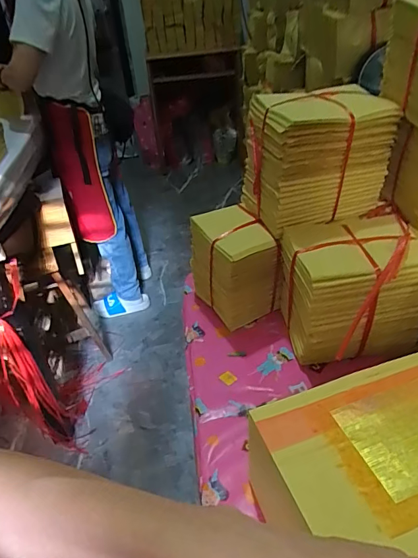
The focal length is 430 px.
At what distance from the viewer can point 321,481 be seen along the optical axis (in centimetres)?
34.3

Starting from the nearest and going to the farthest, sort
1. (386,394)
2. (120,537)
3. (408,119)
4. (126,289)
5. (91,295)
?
(120,537)
(386,394)
(408,119)
(126,289)
(91,295)

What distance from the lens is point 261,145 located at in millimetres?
573

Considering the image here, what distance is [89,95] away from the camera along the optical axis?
1.373 m

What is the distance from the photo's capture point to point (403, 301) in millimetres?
527

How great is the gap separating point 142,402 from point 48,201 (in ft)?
2.476

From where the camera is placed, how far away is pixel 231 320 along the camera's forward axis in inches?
26.69

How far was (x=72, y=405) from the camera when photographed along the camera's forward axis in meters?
1.493

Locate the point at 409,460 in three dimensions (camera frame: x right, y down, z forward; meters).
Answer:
(0.163, 0.147, 0.349)

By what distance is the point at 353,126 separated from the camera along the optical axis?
524 millimetres

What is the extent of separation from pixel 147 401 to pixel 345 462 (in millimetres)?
1230

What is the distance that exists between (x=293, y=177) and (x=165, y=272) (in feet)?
5.049

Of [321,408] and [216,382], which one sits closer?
[321,408]

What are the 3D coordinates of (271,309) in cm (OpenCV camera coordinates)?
(9.9, 4.7, 67.0)

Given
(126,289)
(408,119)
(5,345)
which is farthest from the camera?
(126,289)

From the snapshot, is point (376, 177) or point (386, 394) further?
point (376, 177)

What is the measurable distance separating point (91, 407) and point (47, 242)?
579 millimetres

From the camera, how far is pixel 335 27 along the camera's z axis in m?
1.141

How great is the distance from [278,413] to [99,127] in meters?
1.264

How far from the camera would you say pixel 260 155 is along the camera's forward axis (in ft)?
1.912

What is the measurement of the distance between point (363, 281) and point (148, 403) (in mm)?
1153

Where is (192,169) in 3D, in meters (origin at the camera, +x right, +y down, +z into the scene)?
(-0.107, -0.696, 2.716)

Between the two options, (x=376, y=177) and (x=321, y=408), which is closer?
(x=321, y=408)
